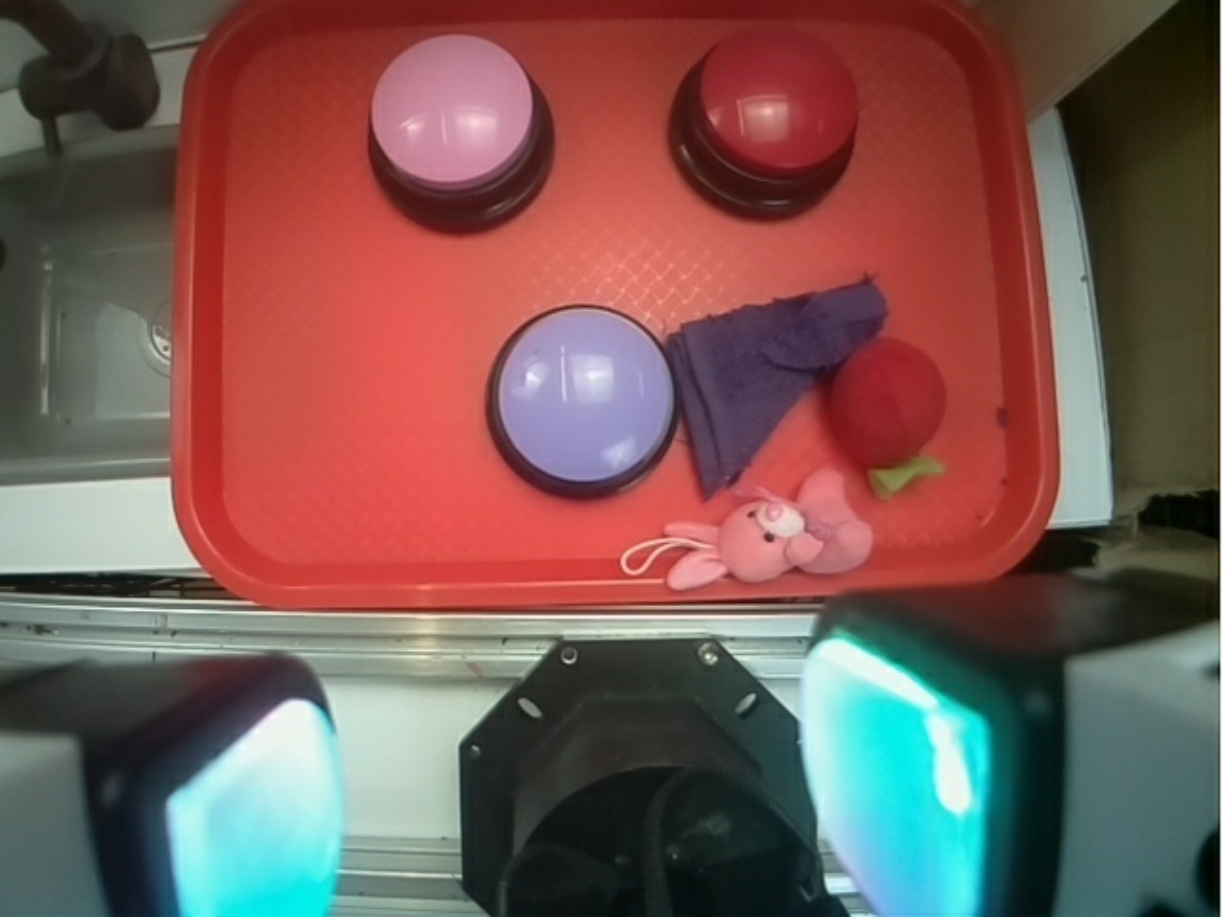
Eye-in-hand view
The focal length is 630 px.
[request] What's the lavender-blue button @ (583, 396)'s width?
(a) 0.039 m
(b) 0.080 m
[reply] b
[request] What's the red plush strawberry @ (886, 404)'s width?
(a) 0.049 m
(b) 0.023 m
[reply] a
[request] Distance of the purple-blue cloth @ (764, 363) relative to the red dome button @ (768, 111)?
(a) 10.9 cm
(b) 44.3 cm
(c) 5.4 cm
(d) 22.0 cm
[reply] a
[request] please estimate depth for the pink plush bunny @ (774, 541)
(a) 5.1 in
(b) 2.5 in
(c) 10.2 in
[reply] c
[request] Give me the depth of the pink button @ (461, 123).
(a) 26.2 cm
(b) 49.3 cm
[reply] a
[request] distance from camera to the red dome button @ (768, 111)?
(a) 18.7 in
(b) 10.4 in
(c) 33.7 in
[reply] b
